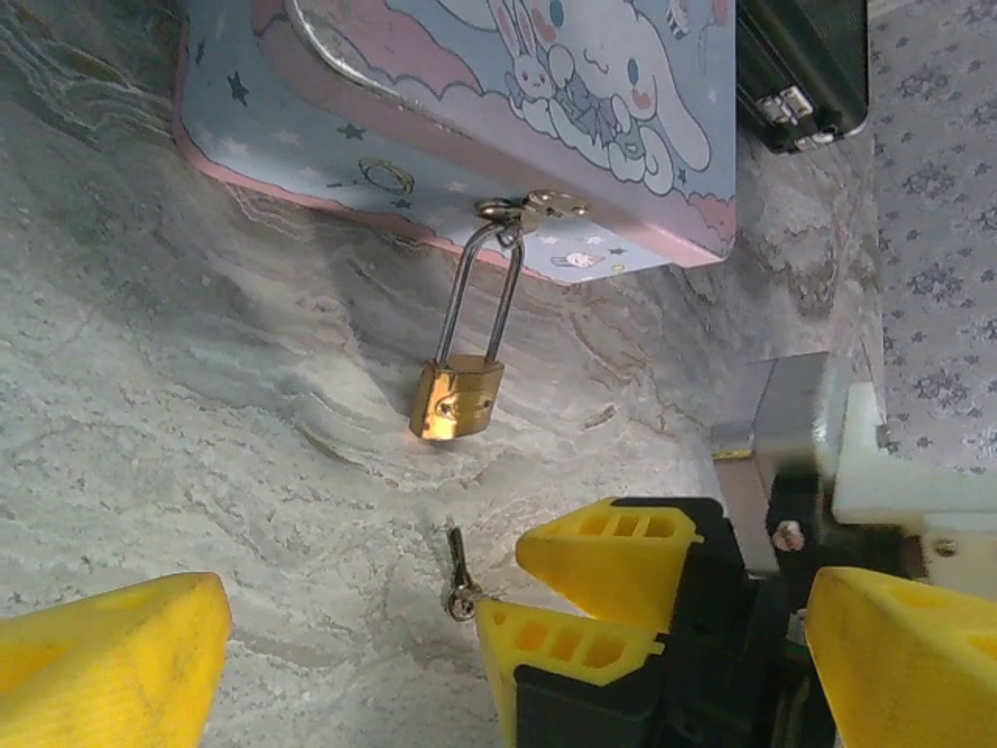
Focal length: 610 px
how to center the jaws on the pastel cartoon tin located at (469,94)? left or right, up or down, how much
0.010 m to the left, 0.070 m up

Estimate how much forward motion is left before the fingertips draw even with the small key located at (457,574).
0.098 m

Say whether the arm needs to shift left or right to align with the brass padlock located at (457,401).
Left

Is the small key located at (457,574) located on the left relative to the gripper in this image?
Yes

How far ahead of the fingertips, in the direction they point, is the brass padlock located at (457,401)?
0.109 m

Please estimate how far the pastel cartoon tin located at (469,94) lies ahead of the gripper tips along its pointing axis.
0.080 m

